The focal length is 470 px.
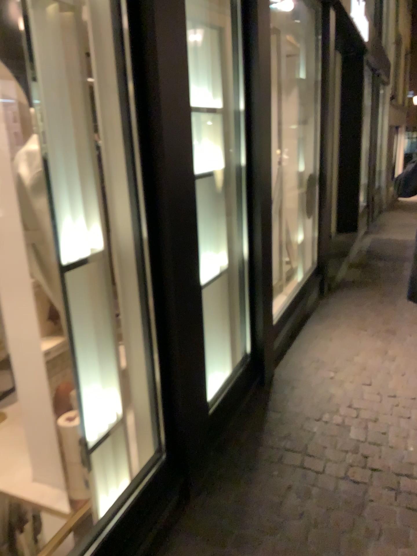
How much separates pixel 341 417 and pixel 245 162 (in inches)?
56.5

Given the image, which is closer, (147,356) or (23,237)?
(147,356)

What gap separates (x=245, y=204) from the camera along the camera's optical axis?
2533 millimetres

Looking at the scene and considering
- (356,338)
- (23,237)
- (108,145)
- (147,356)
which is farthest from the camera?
(356,338)

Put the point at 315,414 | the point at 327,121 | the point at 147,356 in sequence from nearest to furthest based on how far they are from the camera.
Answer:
the point at 147,356, the point at 315,414, the point at 327,121

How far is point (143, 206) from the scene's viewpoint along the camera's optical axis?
1.56 metres

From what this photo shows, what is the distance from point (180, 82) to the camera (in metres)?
1.57

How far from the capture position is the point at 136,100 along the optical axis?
1462 millimetres

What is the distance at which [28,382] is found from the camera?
6.68ft

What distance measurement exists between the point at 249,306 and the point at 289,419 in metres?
0.65

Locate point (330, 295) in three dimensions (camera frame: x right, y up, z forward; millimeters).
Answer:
(1217, -233, 4645)

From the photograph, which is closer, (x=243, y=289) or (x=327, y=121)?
(x=243, y=289)

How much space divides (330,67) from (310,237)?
5.28 ft

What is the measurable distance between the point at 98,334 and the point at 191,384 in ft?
1.35

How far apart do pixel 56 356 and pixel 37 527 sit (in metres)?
0.69

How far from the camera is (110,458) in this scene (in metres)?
2.12

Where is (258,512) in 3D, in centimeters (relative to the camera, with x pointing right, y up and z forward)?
(20, -93, 181)

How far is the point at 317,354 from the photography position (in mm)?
3287

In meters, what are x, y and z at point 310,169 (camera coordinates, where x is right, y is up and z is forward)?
(0.97, 0.96, 4.39)

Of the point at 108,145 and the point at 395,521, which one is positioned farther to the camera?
the point at 395,521

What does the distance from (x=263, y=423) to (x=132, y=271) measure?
123cm

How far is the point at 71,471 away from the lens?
7.17 feet

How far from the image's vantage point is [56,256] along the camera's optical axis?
158 cm
